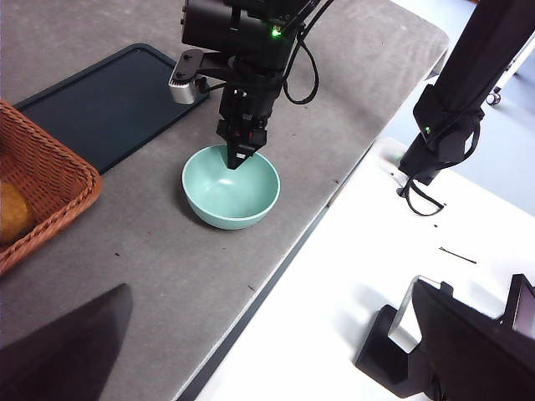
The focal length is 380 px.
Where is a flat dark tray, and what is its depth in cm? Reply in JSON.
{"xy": [109, 105], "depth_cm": 55.6}
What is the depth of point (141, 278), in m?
0.425
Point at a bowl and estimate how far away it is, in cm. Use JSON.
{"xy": [230, 185], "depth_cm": 51.6}
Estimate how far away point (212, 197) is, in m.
0.503
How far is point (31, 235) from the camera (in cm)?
36.4
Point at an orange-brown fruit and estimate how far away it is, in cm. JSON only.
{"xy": [13, 214], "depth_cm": 38.3}
